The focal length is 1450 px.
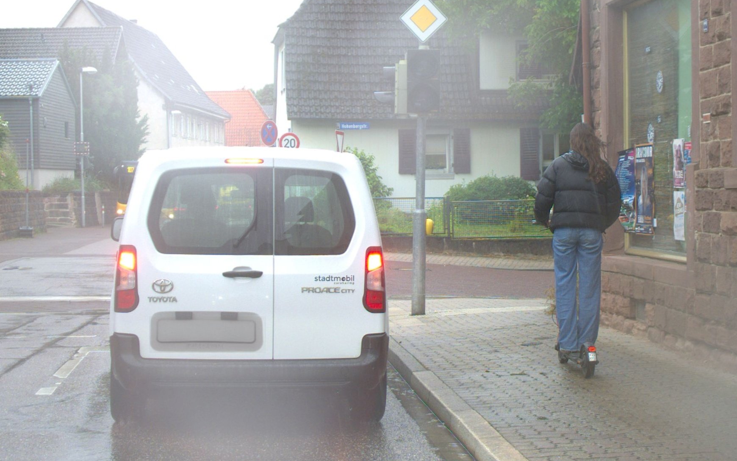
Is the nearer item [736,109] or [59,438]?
[59,438]

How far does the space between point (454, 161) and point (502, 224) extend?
473 centimetres

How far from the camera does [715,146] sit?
444 inches

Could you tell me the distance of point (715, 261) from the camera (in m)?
11.1

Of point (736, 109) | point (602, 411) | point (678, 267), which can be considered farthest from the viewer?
point (678, 267)

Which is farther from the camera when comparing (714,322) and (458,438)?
(714,322)

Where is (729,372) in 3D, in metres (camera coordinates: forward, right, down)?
(10.64, 2.64, 1.03)

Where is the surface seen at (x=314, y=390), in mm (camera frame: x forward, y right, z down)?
(8800, -325, 961)

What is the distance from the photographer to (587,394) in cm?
1044

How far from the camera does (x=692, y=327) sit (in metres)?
11.7

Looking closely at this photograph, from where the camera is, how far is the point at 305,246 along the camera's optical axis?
883 cm

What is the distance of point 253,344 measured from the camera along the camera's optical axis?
8827 millimetres

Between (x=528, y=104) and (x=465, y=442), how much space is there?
33192 mm

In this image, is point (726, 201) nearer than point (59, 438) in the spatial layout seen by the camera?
No

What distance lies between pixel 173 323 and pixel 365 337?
3.85 ft

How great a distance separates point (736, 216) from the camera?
10.7 m

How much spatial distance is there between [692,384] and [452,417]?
1897 millimetres

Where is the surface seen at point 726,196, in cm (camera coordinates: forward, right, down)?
(1084, 267, -25)

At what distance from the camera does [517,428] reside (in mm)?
8768

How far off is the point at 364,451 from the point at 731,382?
9.80 ft

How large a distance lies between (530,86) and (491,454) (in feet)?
106

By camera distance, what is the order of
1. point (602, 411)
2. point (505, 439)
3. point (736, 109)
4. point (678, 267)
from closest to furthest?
point (505, 439), point (602, 411), point (736, 109), point (678, 267)

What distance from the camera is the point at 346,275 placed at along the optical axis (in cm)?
886
